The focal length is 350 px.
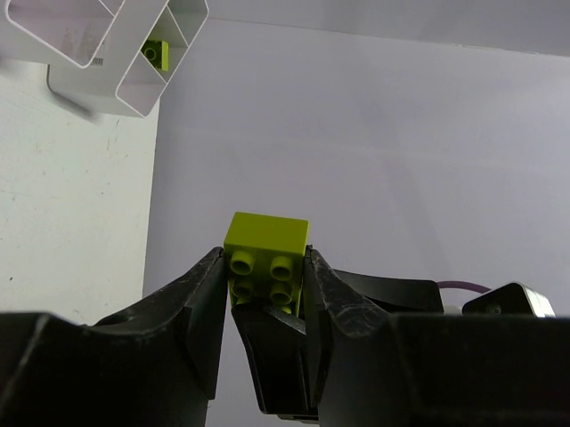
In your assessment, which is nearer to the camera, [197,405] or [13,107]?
[197,405]

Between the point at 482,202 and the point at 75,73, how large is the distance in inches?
30.09

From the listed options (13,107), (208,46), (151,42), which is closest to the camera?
(13,107)

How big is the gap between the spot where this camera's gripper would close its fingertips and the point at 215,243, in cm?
61.0

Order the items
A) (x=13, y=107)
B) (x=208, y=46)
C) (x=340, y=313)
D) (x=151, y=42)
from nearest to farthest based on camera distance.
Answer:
1. (x=340, y=313)
2. (x=13, y=107)
3. (x=151, y=42)
4. (x=208, y=46)

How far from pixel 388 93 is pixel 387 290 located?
650 millimetres

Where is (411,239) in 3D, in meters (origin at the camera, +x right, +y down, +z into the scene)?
(0.283, 0.049, 0.745)

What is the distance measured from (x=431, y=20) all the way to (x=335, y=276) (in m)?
0.748

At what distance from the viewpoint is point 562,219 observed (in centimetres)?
74.7

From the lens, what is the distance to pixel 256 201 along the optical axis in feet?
2.444

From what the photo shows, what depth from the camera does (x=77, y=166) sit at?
0.425 meters

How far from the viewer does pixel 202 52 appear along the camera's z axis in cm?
74.3

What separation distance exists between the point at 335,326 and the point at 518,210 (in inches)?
33.33

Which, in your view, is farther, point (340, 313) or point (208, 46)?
point (208, 46)

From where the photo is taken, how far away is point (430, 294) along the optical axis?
0.672 feet

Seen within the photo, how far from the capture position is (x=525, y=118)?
74.6cm

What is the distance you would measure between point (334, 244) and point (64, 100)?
54.0cm

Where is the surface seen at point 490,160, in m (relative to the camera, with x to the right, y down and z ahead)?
(0.457, -0.121, 0.746)

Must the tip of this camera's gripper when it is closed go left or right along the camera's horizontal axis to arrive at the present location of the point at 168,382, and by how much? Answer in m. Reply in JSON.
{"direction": "left", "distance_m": 0.017}

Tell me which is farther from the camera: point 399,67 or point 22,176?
point 399,67

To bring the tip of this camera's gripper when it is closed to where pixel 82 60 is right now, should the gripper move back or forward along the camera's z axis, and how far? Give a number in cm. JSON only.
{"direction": "forward", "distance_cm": 14.7}

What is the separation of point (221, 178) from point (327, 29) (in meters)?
0.390

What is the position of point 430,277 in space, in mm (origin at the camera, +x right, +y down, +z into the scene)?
(323, 128, 738)

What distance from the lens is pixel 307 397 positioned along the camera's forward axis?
177 mm

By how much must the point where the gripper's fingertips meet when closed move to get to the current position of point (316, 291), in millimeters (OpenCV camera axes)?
(16, 5, -49)

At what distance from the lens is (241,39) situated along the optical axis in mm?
744

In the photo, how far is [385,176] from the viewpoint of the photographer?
29.37 inches
